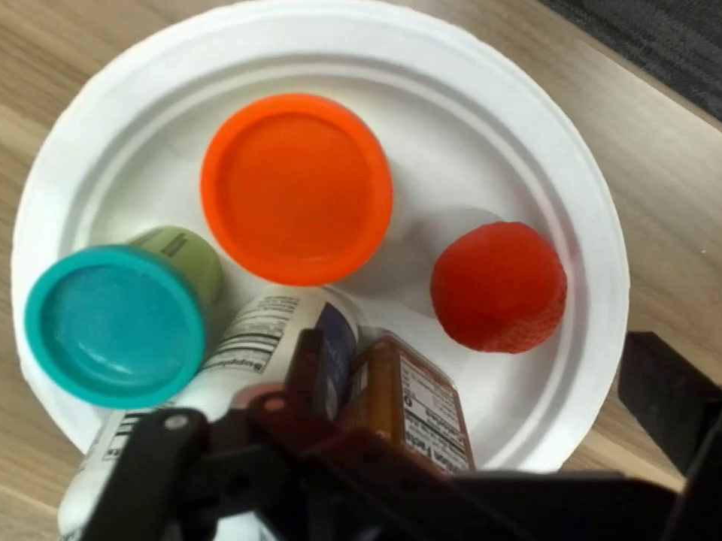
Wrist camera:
Suppose the image is rotated so its left edge becomes the top edge. Would the teal lid at 116,325 be below or above the red ball at 499,288?
above

Cropping away the half of the image with the red ball at 499,288, which half would be kept, left or right?
left

From the camera's viewpoint, should the orange lid at 297,188 be moved left or right to close the sideways gap to the teal lid at 116,325?
left

Which of the teal lid at 116,325 or the orange lid at 297,188 leaves more empty space between itself and the bottom of the image?
the orange lid

